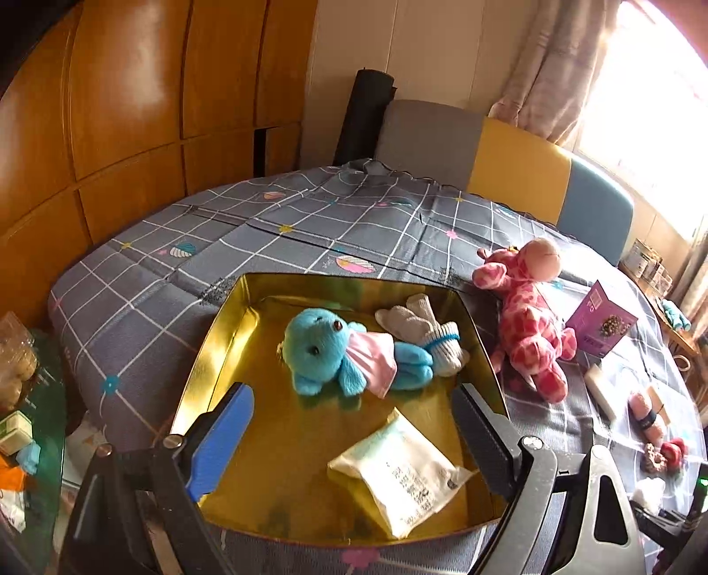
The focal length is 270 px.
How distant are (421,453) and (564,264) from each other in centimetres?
69.4

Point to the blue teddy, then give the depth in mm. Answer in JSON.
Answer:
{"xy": [336, 354], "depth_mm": 235}

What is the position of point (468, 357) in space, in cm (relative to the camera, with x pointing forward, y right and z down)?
(27.3, 12.7, 5.2)

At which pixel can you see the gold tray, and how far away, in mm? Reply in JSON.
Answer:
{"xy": [212, 340], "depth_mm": 244}

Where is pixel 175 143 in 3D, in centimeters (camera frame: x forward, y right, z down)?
(60.2, -55.1, -52.2)

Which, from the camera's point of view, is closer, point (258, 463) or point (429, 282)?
point (258, 463)

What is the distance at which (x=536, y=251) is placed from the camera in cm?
33.6

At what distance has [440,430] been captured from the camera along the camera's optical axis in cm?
23.9

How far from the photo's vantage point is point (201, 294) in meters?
0.350

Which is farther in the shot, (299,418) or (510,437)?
(299,418)

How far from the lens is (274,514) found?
16.5cm

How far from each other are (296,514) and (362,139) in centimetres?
117.7

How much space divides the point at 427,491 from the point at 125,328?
1.320 feet

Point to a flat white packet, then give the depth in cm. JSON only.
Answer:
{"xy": [402, 473], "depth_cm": 18.4}

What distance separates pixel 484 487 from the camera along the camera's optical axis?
19.0 centimetres

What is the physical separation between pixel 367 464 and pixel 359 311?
205 millimetres

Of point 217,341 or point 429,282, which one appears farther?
point 429,282

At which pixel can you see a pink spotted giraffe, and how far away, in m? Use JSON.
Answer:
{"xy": [531, 322], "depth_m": 0.262}

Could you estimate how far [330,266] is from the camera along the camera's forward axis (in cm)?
43.0

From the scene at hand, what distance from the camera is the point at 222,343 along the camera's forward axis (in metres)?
0.268

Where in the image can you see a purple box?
(606, 319)

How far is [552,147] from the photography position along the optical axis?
2.194ft
